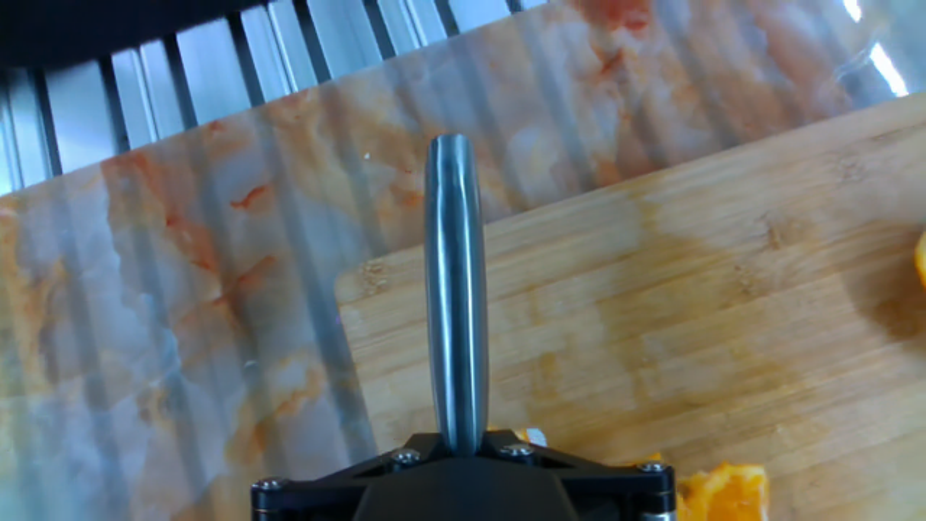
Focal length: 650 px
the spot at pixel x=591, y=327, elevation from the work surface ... 0.016 m
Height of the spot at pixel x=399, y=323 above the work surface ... 0.016 m
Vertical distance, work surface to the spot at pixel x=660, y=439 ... 0.016 m
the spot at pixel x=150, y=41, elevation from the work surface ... 0.000 m
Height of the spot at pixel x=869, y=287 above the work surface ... 0.016 m
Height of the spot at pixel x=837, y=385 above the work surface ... 0.016 m
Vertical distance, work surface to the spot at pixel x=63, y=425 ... 0.000 m
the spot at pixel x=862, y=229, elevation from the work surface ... 0.016 m
